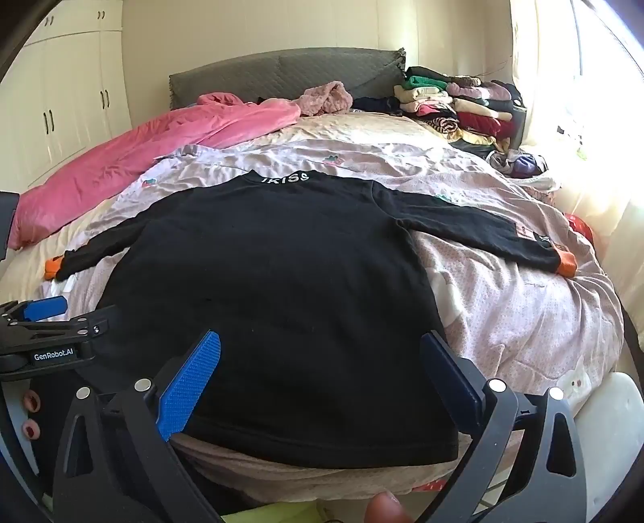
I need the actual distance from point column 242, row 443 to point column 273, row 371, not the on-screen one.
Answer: 7.1 cm
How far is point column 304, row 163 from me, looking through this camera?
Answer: 55.9 cm
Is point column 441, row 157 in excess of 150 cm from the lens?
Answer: no
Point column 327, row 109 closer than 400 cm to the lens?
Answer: yes
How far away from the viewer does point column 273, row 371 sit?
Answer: 19.4 cm
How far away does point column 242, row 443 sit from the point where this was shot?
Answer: 15.3 cm
